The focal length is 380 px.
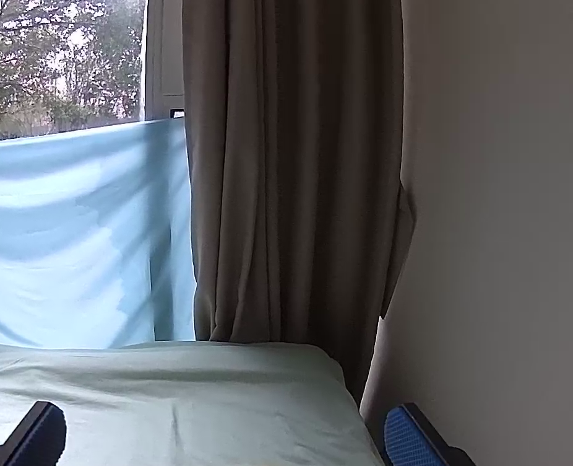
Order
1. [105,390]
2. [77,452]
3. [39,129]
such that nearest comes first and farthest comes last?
[77,452]
[105,390]
[39,129]

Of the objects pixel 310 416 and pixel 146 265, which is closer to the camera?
pixel 310 416

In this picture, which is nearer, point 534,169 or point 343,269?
point 534,169

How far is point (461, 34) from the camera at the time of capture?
641 millimetres

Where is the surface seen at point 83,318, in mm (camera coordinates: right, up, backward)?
(-649, -261, -1075)

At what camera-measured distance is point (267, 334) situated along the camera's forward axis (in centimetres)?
101.2

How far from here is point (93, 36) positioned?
927 millimetres

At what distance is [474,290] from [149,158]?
88.2 centimetres

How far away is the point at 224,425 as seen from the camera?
0.701 m

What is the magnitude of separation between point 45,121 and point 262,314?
2.838 ft

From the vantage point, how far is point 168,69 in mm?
974

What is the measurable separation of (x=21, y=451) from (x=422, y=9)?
1001mm

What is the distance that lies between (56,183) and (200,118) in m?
0.497

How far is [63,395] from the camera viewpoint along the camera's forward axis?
0.700m

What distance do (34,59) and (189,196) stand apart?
26.47 inches

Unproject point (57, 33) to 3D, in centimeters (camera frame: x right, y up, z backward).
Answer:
(-64.7, 64.7, -89.6)

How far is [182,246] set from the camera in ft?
3.628

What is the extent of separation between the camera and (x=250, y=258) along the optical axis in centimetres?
91.7

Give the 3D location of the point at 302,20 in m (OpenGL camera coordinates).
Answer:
(0.059, 0.511, -0.813)

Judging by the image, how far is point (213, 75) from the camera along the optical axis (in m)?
0.784

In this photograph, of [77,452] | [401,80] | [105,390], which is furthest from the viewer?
[401,80]

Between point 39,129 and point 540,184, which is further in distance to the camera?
point 39,129

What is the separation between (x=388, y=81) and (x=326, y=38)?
18.0 cm
